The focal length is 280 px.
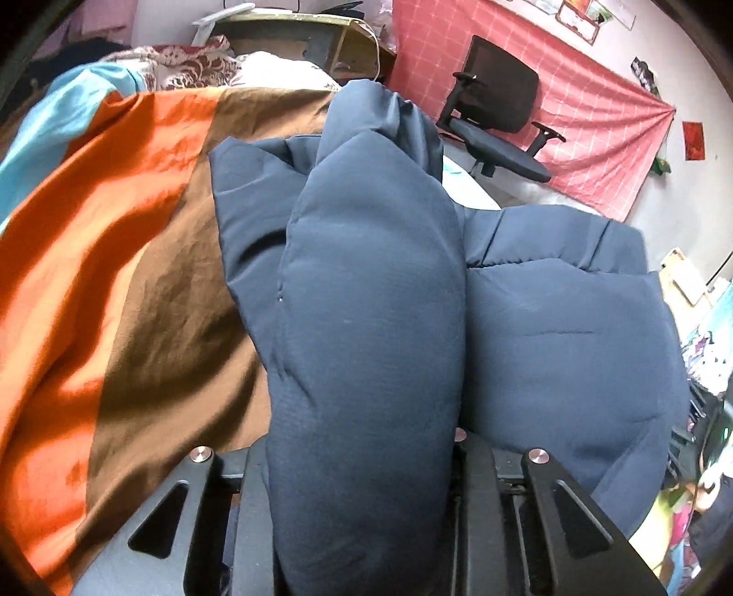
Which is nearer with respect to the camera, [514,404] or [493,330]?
[514,404]

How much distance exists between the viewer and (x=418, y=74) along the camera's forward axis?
1.073m

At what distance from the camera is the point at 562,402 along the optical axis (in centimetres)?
10.8

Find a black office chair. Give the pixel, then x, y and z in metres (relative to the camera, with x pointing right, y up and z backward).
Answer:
(499, 105), at (0.659, 1.005, -1.015)

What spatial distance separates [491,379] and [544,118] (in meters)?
1.748

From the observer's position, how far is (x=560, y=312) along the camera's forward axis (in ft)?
0.426

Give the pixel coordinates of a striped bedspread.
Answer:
(114, 275)

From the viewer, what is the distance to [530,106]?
0.997 metres

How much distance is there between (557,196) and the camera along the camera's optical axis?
142.6 centimetres

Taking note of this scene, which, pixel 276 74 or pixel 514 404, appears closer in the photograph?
pixel 514 404

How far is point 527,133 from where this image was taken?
1.128 meters

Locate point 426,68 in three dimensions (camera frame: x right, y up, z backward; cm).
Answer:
(31.0, 124.0, -104.1)

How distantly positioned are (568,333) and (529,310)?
2.7cm

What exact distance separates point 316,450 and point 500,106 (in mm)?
1569

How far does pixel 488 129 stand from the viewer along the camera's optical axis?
1189 mm

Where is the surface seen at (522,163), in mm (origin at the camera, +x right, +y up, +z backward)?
(653, 603, -934)

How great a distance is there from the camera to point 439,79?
107.7cm

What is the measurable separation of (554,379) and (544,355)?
0.014 m

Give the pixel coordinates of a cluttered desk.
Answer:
[293,27]

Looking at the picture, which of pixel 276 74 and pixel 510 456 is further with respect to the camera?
pixel 276 74

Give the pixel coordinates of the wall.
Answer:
(661, 57)

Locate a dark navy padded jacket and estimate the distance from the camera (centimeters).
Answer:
(366, 298), 7.5 centimeters
